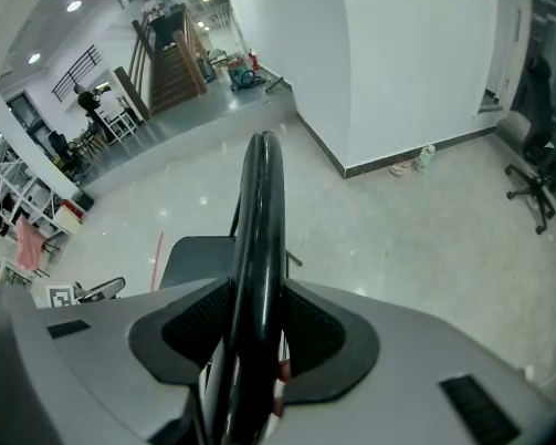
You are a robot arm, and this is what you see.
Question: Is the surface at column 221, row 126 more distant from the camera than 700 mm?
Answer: yes

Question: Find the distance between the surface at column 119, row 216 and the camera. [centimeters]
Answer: 139.9 cm

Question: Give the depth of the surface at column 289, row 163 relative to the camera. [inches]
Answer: 50.5 in

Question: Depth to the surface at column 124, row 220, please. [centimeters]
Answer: 134.2 cm

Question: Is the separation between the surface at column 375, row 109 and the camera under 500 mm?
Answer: no

